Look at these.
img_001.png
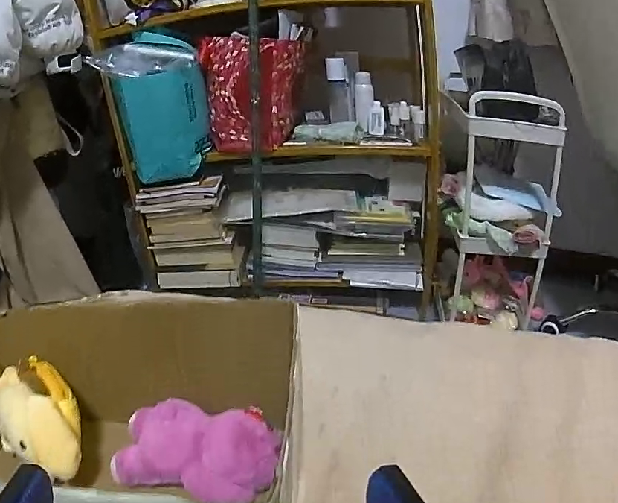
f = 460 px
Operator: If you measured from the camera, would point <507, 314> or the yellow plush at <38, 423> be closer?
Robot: It's the yellow plush at <38, 423>.
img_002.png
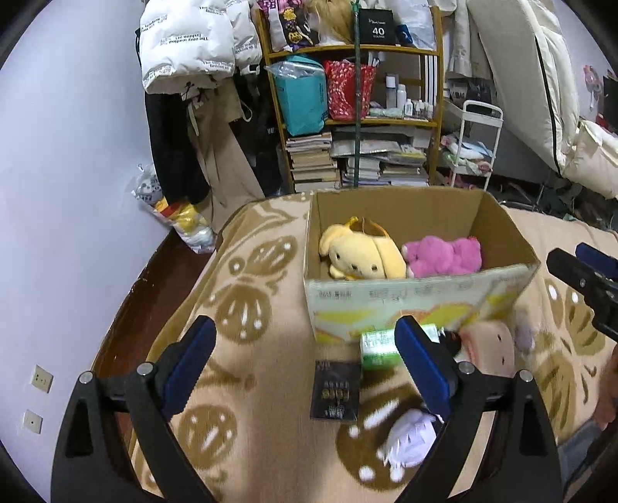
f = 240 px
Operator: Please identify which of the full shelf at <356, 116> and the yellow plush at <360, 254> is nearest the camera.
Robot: Closer: the yellow plush
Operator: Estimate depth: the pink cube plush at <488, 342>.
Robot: About 17.3 cm.
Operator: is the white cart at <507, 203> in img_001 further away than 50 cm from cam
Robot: yep
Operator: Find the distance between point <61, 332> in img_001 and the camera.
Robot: 27.9 cm, roughly.
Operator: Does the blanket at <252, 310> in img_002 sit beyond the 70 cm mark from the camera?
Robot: nope
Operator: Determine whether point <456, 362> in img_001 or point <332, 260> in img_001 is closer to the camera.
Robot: It looks like point <456, 362> in img_001 is nearer.
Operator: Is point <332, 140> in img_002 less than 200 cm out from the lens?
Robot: yep
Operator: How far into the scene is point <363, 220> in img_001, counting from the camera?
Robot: 103.6 cm, roughly.
